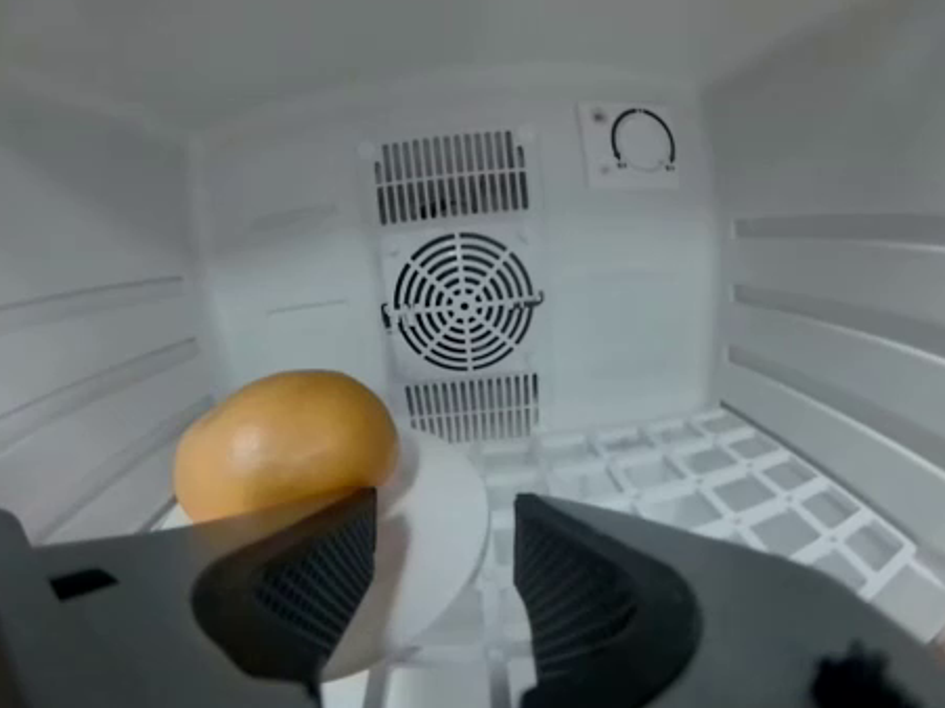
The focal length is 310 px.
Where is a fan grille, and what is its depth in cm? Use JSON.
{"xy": [462, 298], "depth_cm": 17.7}
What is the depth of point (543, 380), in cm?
19.3
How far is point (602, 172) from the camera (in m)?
0.162
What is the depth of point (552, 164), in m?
0.162
